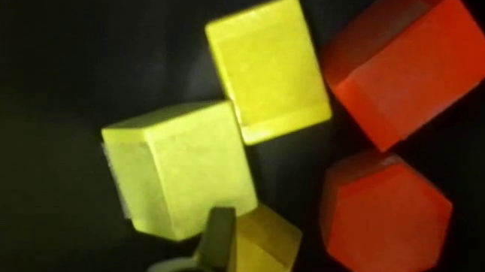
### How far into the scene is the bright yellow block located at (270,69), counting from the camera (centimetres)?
16.1 centimetres

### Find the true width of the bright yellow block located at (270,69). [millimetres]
29 millimetres

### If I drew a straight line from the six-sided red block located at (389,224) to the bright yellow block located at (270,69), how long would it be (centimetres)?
5.9 centimetres

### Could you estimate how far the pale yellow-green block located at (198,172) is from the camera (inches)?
6.3 inches

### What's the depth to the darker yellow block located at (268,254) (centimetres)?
16.8 centimetres

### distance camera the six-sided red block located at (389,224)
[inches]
6.6 inches

